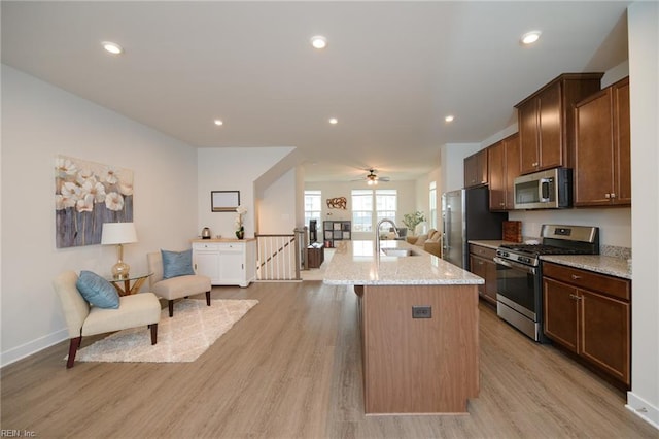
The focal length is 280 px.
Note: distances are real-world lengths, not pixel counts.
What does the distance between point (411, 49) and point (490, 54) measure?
69 cm

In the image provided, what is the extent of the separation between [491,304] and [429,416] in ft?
8.38

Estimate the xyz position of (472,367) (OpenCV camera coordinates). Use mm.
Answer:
(913, 945, 1822)

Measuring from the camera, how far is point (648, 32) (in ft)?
5.88

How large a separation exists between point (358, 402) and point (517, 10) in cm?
284

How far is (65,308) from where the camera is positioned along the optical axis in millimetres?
2482

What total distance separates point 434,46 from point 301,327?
3100 millimetres

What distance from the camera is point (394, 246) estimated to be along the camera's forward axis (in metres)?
3.58

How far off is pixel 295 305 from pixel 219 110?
2864mm

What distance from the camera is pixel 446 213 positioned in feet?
16.5

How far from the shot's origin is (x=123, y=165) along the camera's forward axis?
384 cm

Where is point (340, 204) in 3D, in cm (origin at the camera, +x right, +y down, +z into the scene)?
(46, -63, 1205)

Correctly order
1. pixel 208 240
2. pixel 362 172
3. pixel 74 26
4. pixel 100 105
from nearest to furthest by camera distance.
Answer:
1. pixel 74 26
2. pixel 100 105
3. pixel 208 240
4. pixel 362 172

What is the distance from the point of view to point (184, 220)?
205 inches

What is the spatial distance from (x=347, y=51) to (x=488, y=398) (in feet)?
9.26

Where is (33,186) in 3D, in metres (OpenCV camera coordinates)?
(-2.85, -0.32, 2.74)

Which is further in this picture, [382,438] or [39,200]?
[39,200]

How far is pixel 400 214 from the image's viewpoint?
11.9 metres

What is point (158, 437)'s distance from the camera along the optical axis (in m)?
1.68

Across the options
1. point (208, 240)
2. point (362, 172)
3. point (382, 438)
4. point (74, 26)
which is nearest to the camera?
point (382, 438)

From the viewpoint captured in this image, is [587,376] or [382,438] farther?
[587,376]

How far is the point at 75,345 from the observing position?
2494 millimetres

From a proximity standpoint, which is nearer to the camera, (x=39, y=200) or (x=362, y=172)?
(x=39, y=200)
